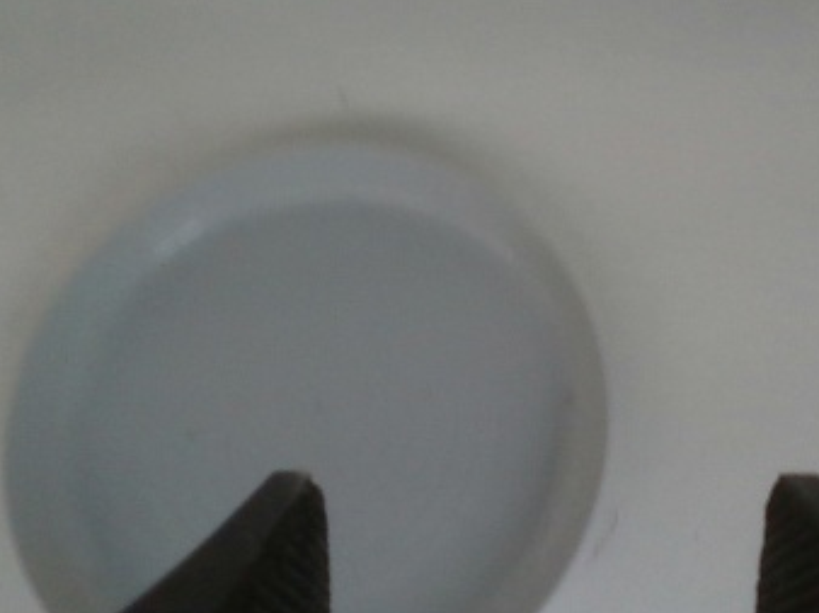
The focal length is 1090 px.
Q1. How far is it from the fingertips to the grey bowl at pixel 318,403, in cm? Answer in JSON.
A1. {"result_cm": 24.7}

